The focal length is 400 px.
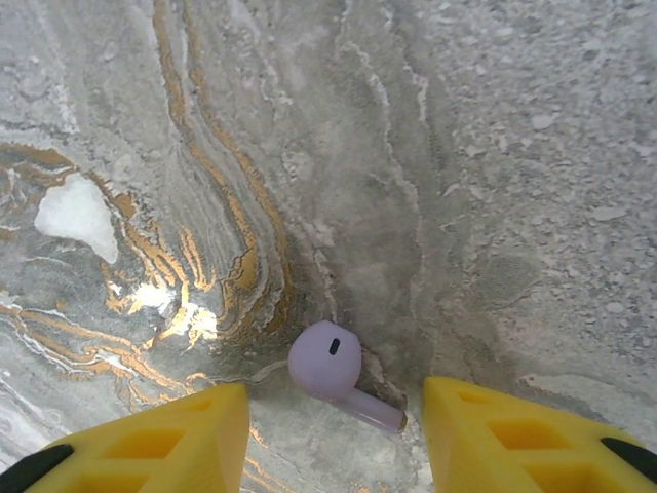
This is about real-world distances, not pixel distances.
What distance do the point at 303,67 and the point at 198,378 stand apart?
0.08 meters

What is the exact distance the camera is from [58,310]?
0.10 m

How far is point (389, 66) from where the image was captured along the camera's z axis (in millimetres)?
77

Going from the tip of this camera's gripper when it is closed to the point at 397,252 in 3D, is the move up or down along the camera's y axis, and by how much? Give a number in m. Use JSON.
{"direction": "up", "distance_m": 0.034}

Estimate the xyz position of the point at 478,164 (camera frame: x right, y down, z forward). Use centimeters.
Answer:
(3.0, -1.6, 8.0)

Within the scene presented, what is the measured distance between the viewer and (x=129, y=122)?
8.6cm

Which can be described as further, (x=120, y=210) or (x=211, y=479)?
(x=120, y=210)

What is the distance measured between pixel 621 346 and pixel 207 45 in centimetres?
10.8

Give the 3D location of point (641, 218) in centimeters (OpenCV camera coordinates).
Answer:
(6.2, -0.6, 7.9)

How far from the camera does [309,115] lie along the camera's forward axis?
0.08 metres

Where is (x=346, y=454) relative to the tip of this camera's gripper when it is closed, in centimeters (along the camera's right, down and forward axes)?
(0.3, 1.7, 0.8)

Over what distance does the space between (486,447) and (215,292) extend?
0.06m

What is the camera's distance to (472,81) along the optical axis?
0.08 m

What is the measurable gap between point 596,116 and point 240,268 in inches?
3.10

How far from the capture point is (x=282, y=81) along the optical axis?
0.08m

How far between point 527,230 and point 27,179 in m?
0.11

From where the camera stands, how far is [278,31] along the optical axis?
0.257 feet

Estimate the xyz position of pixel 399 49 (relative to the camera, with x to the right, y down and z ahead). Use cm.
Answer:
(1.3, -3.8, 7.7)

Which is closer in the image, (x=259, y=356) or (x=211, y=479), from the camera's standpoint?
(x=211, y=479)

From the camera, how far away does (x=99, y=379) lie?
0.341 feet

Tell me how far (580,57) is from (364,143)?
42 mm

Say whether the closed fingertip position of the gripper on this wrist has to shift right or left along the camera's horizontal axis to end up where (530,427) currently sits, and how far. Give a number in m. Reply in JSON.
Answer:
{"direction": "right", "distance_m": 0.034}

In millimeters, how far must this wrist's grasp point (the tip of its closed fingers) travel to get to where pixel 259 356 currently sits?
20

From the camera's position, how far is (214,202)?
8.8 cm
